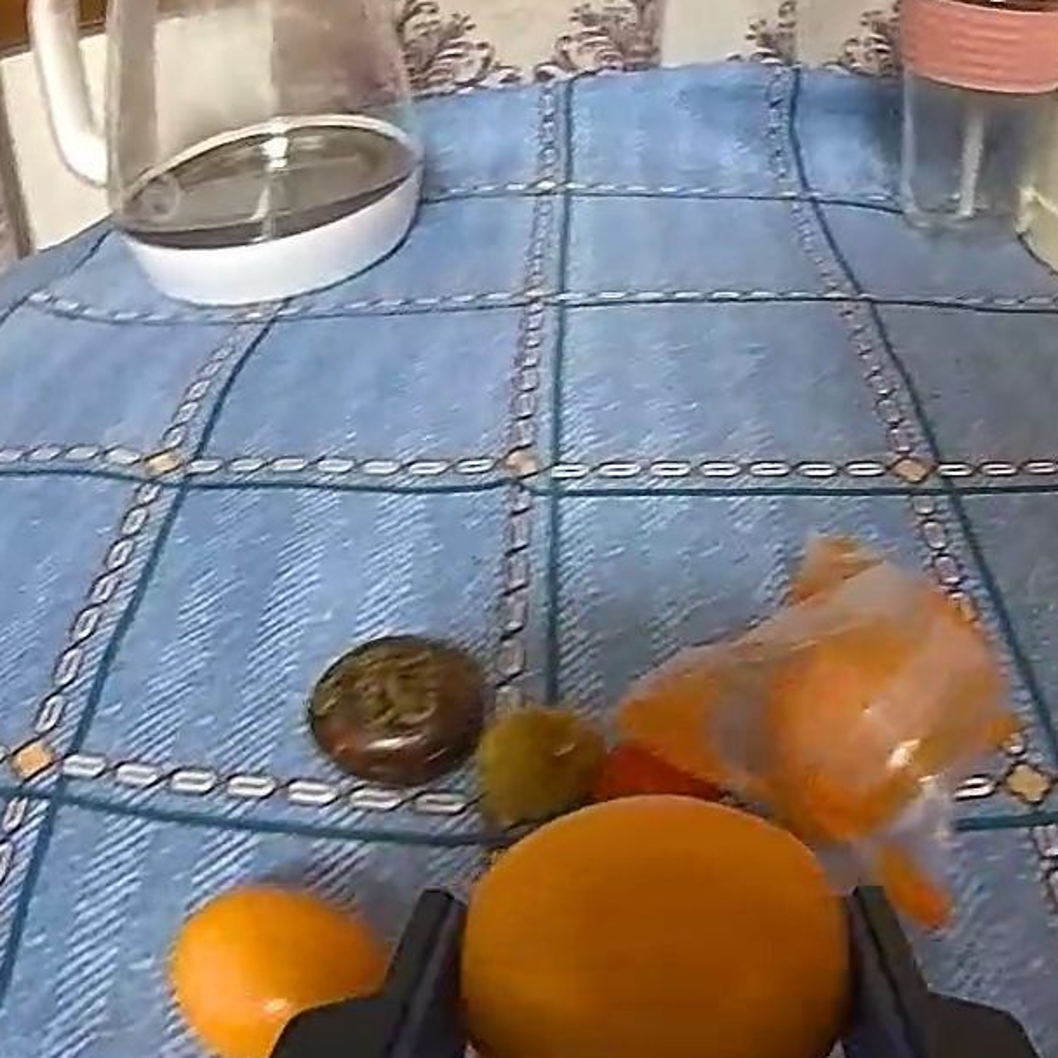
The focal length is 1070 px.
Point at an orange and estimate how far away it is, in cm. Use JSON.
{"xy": [648, 950], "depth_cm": 9.9}
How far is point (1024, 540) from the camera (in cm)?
31.9
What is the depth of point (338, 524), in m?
0.316
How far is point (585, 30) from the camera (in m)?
0.590
